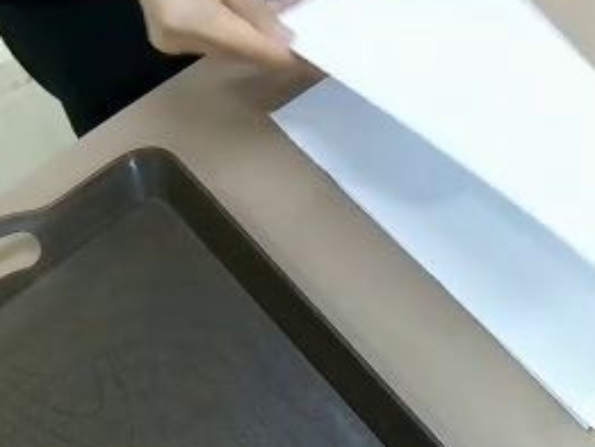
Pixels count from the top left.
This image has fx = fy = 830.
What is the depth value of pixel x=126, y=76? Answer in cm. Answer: Roughly 85.6 centimetres.
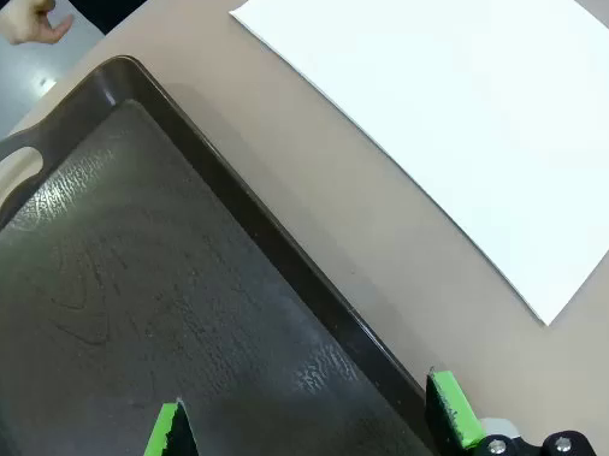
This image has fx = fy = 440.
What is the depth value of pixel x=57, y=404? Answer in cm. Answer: Roughly 24.3 centimetres.
